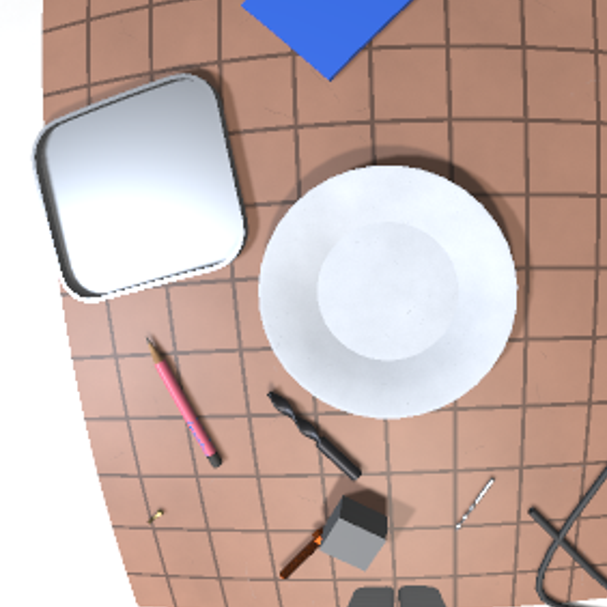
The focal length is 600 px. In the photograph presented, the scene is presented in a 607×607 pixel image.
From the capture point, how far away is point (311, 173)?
374mm

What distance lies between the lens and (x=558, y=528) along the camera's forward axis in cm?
39.8

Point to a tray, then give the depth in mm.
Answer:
[140,190], 390 mm

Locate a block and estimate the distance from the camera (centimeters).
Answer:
(354,532), 38.9 centimeters

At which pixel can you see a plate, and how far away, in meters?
[388,291], 0.378 meters

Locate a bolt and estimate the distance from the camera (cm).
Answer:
(302, 554), 42.5 cm

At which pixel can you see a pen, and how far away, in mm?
(184, 407), 413 mm

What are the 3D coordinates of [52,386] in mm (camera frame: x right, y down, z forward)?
(-195, 58, 437)

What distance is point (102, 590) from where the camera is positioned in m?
0.477

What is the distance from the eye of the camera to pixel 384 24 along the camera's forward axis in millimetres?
340

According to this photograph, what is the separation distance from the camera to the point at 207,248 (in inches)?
15.42

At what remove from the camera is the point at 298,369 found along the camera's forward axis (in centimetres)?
38.4

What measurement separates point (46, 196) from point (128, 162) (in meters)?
0.067

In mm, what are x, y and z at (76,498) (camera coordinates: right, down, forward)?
(-192, 153, 457)

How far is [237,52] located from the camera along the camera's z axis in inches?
14.38

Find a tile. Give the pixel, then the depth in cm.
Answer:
[328,1], 34.1 cm

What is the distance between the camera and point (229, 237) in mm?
388
